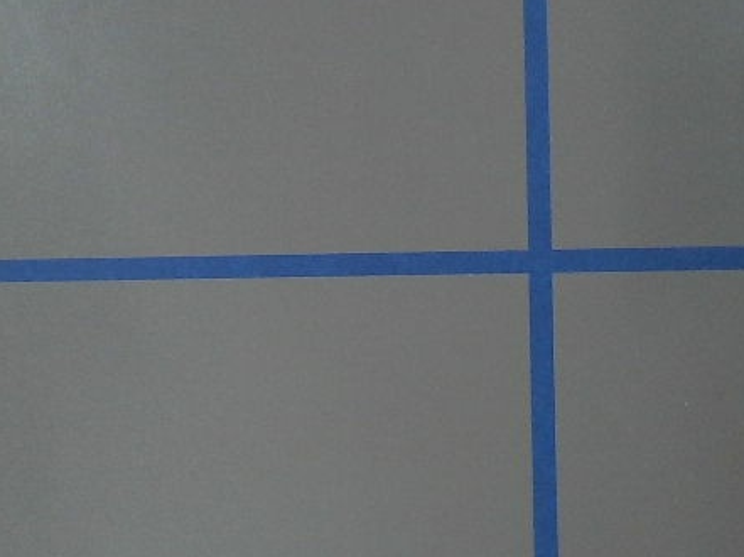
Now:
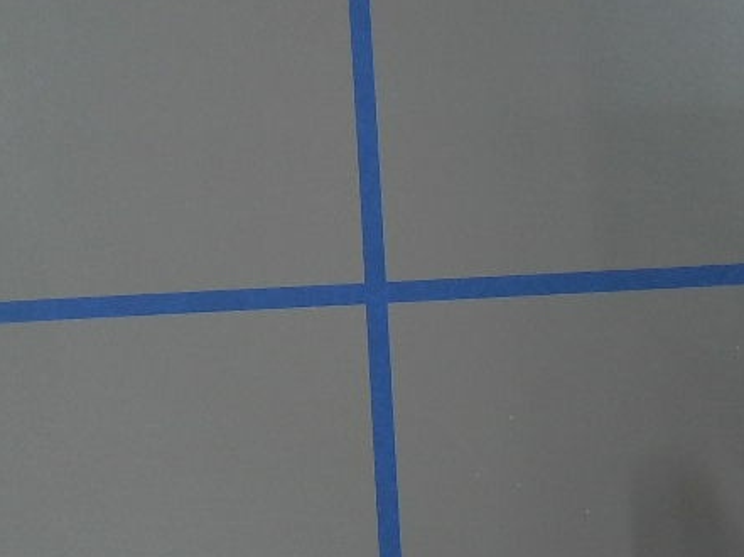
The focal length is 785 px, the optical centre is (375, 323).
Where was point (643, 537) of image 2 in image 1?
out of view
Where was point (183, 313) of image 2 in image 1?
[331, 276]
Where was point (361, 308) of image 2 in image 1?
[524, 277]
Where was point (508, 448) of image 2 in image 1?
[681, 437]
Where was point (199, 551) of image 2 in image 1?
[342, 528]
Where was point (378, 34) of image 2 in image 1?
out of view
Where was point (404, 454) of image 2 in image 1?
[564, 438]
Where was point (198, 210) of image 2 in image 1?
[351, 166]
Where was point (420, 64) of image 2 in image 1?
[599, 10]
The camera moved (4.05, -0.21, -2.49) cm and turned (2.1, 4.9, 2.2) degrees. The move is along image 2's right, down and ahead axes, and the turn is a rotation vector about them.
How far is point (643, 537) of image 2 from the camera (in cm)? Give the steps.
Match in image 1: out of view, so can't triangulate
Depth by eye: about 36.0 cm
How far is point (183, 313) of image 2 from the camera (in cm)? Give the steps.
Match in image 1: (331, 276)
Lens distortion: small
Without the rotation = (331, 276) rotated by (-2.1, -4.9, -2.2) degrees = (262, 308)
Disparity in x = 262 - 183 = 79 px
Pixels from centre = 262 - 375 = -113 px
Depth = (focal length * move right - pixels from centre * move ahead) / disparity = (785 * 4.05 - (-113) * (-2.49)) / 79 = (3179.25 - 281.37) / 79 = 2897.88 / 79 = 36.7 cm
